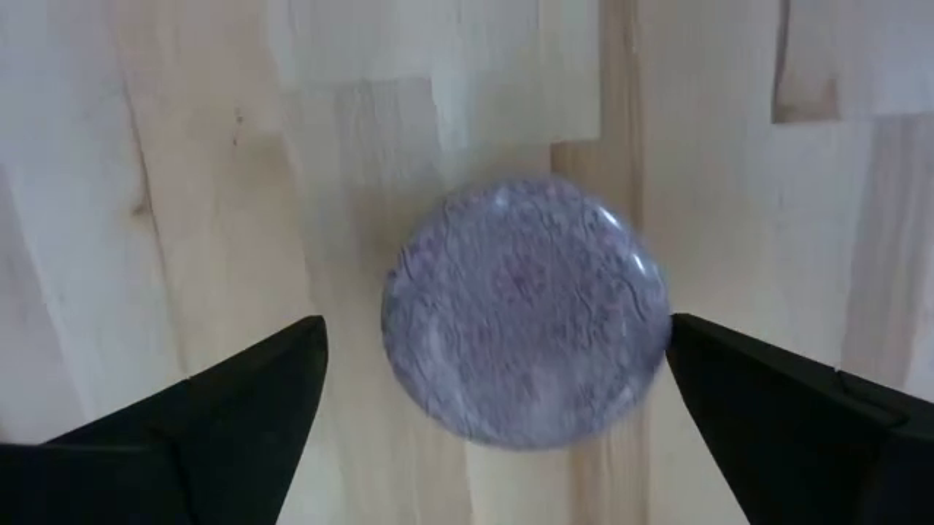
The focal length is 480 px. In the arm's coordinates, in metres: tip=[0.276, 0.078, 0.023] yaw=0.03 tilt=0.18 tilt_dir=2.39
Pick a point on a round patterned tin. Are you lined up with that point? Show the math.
Round patterned tin: at (526, 309)
Where the gripper would land: (511, 343)
Gap right in the picture ≈ 0.002 m
Gap up in the picture ≈ 0.012 m
Picture right, in the arm's axes = (cos(yaw), sin(yaw)) = (cos(0.03), sin(0.03)) = (1.000, 0.030)
Picture up, in the arm's axes = (-sin(yaw), cos(yaw)) = (-0.030, 1.000)
Move = gap right × picture right + gap up × picture up = 0.002 × (1.000, 0.030) + 0.012 × (-0.030, 1.000) = (0.002, 0.012) m
Goal = tip + move = (0.276, 0.078) + (0.002, 0.012) = (0.278, 0.090) m
Length of the move = √(0.002² + 0.012²) = 0.012 m
Lined up (within 0.02 m)? 0.012 < 0.02, so yes
